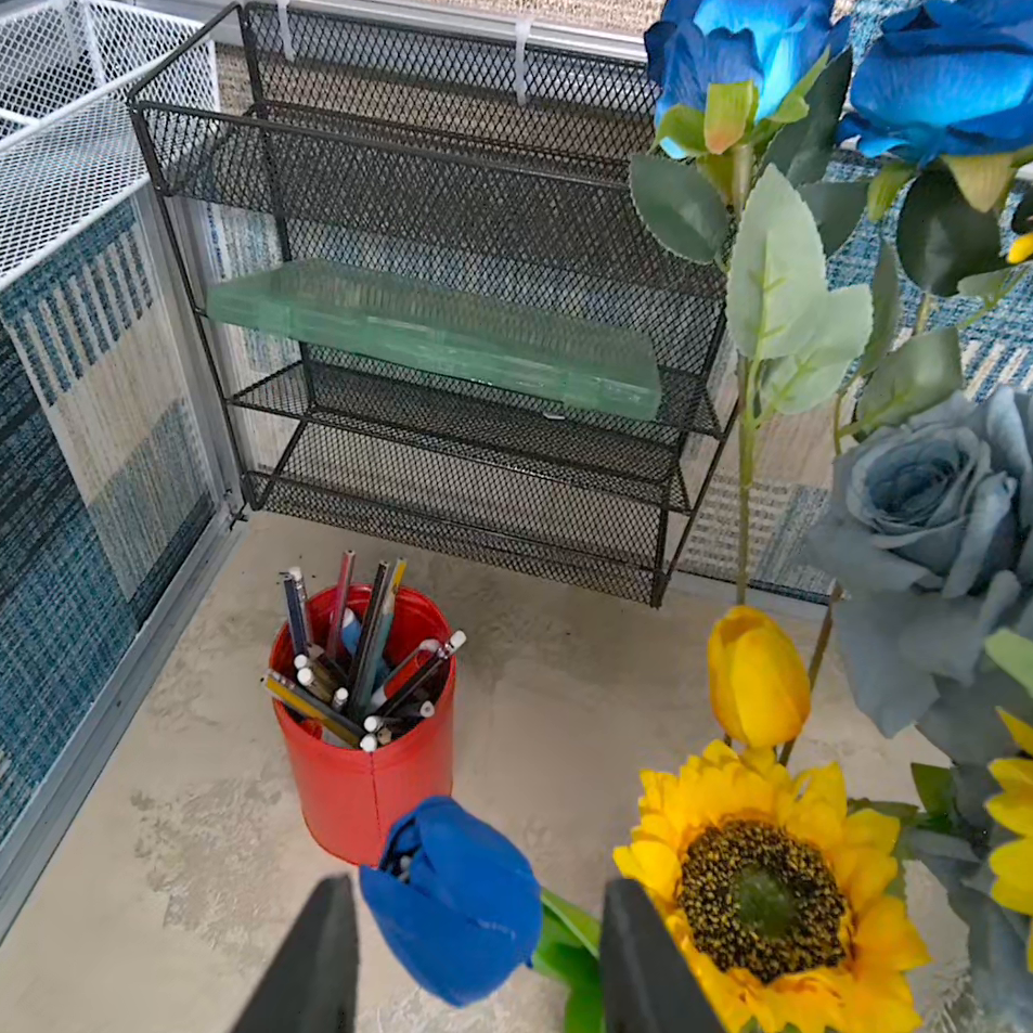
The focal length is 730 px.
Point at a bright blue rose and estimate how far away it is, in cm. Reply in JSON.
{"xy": [964, 82], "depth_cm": 20.8}
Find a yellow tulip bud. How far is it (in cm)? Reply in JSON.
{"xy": [754, 661], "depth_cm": 24.1}
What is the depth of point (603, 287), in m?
0.506
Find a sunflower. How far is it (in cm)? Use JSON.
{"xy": [762, 868], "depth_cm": 23.7}
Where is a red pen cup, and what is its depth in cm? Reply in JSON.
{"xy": [357, 791], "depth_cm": 40.4}
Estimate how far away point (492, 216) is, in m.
0.477
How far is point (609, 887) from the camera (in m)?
0.092
